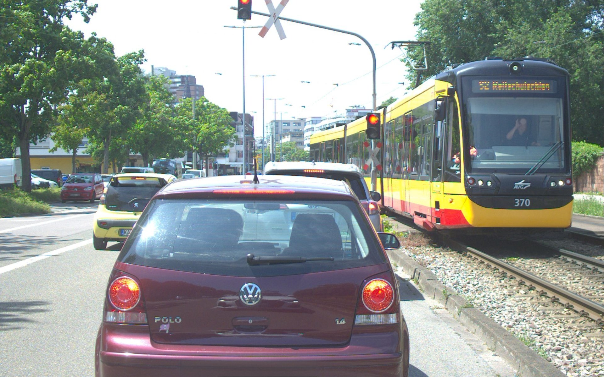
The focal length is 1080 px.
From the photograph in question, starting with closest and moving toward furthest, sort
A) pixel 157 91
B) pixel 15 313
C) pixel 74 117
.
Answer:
pixel 15 313 < pixel 74 117 < pixel 157 91

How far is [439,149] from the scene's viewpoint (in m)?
21.5

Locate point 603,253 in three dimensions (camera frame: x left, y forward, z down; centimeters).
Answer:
(-555, 1973, 126)

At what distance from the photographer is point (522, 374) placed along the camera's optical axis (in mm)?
8316

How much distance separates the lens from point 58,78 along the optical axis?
47453 millimetres

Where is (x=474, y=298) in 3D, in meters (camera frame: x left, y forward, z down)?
(-2.09, 12.88, 1.35)

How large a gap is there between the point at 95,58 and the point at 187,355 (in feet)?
147

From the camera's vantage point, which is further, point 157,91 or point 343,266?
point 157,91

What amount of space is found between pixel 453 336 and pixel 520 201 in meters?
9.60

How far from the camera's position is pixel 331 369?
16.7ft

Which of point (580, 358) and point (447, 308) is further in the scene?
point (447, 308)

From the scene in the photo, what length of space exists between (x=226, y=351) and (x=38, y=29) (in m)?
45.3

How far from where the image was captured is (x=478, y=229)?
68.0 feet

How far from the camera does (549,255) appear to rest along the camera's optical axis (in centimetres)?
1965

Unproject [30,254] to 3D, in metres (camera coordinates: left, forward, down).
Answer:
(4.76, 19.06, 1.23)

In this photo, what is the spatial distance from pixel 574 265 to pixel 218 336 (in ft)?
43.8

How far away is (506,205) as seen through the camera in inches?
764

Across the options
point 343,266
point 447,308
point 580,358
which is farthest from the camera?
point 447,308

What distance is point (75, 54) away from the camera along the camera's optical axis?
4820 cm

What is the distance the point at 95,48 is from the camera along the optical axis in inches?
2137

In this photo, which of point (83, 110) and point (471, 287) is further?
point (83, 110)

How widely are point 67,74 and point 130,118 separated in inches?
829

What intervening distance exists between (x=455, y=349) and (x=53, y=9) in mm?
44473
